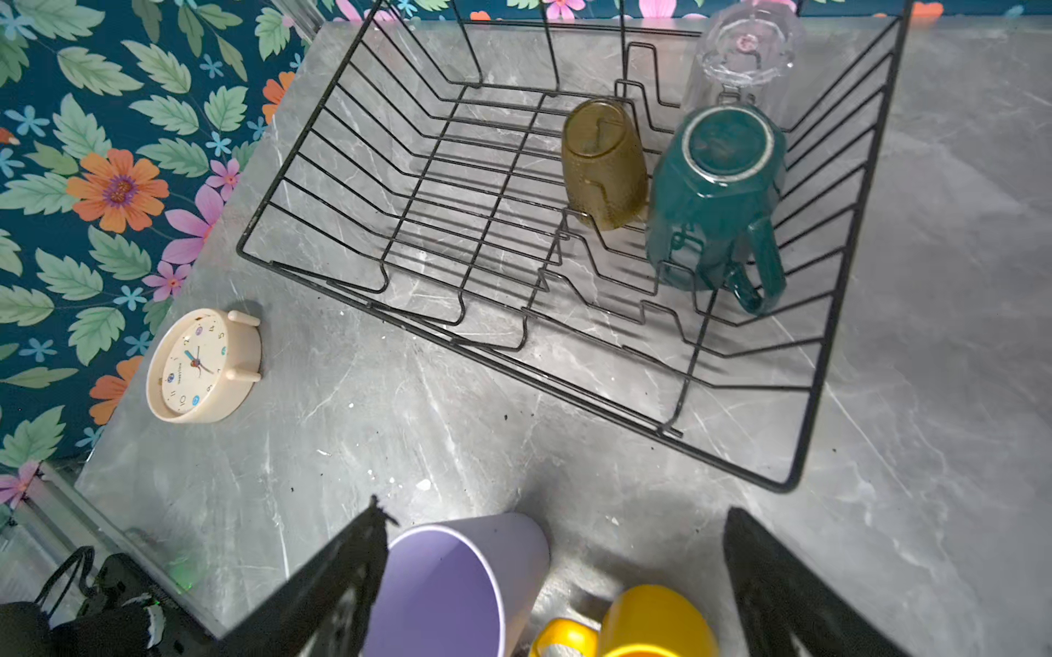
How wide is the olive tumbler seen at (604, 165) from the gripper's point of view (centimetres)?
6.2 centimetres
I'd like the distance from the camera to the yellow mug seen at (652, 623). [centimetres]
20.8 centimetres
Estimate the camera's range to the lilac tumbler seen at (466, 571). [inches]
10.9 inches
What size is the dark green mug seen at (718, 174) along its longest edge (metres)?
0.122 metres
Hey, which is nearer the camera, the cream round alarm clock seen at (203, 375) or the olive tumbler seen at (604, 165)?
the olive tumbler
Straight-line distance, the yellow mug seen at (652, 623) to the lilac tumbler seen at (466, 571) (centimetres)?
14.1 centimetres
